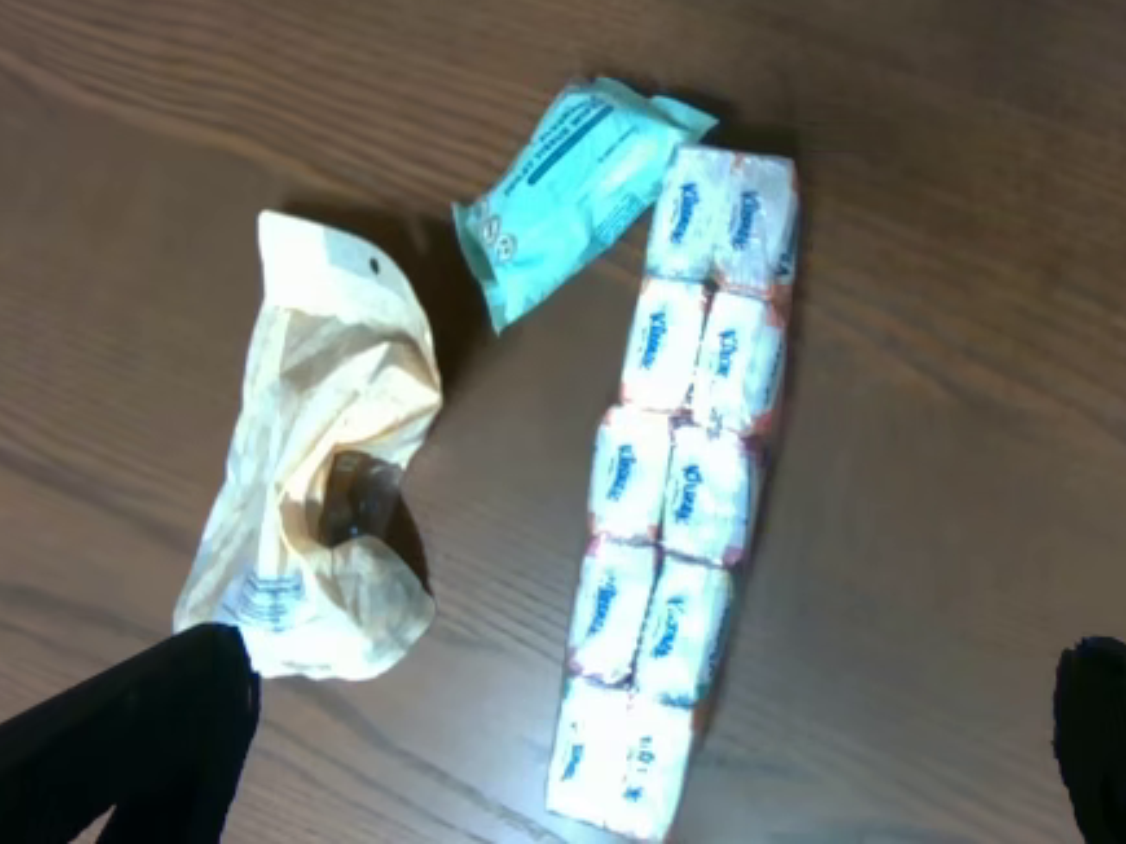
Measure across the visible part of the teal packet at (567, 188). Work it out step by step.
Physical span: about 5.7 cm
Edges: (523, 147), (617, 236)
Span in pixels = sqrt((617 - 523)^2 + (236 - 147)^2) = 129 px
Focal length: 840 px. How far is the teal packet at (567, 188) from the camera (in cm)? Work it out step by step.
Depth = focal length * physical span / span in pixels = 840 * 5.7 / 129 = 37.1 cm
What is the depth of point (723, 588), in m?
0.331
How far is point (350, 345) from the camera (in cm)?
38.5
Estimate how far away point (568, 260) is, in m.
0.377
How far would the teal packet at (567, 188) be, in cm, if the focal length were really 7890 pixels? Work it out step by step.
Depth = focal length * physical span / span in pixels = 7890 * 5.7 / 129 = 348.6 cm
